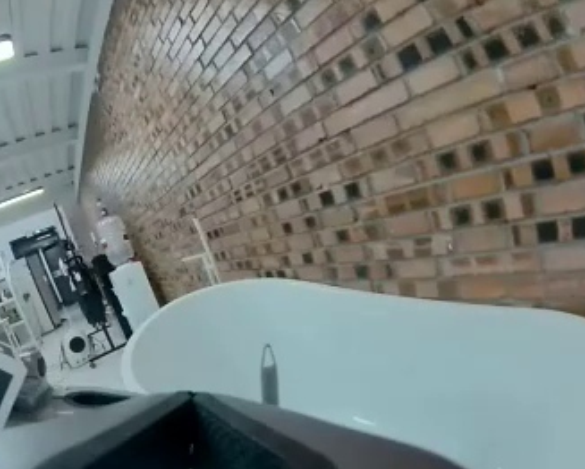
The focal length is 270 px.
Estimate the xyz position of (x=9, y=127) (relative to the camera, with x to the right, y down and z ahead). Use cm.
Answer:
(-303.9, -137.8, 188.8)

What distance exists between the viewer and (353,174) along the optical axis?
2.534ft

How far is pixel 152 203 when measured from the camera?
5.617 feet

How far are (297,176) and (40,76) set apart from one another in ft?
7.99

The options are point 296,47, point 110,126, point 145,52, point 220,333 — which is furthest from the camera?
point 110,126

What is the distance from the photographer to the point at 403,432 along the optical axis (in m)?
0.64

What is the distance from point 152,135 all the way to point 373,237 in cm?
130.4

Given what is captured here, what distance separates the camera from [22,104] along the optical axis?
175.9 centimetres

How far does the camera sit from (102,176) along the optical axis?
7.798 feet

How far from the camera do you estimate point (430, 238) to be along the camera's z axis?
2.268 ft

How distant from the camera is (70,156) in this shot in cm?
339.4

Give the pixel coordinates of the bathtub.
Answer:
[474,383]

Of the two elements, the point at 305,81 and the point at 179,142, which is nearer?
the point at 305,81

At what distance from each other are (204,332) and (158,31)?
4.531 feet

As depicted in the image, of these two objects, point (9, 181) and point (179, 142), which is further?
point (9, 181)

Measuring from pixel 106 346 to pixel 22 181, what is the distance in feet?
11.22

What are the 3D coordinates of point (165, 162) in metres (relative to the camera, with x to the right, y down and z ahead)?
(-0.691, -0.430, 1.399)

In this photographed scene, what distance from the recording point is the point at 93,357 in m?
2.07
